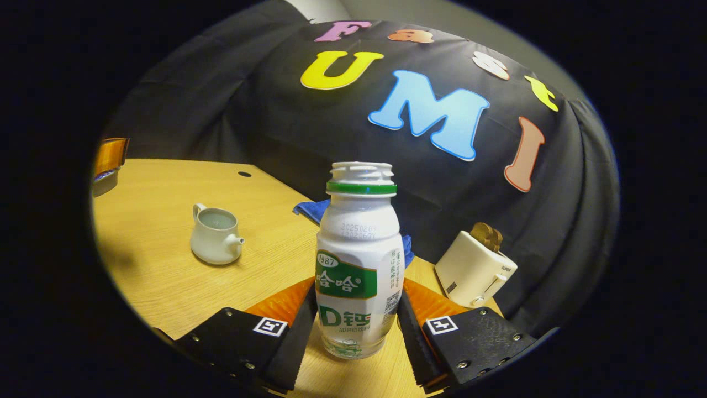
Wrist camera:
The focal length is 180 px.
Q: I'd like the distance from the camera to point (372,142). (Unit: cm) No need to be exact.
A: 51
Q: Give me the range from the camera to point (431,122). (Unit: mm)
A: 441
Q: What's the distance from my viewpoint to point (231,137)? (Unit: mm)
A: 632
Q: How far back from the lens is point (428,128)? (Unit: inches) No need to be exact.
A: 18
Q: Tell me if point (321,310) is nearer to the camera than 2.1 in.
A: No.
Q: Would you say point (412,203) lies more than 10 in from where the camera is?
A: Yes.
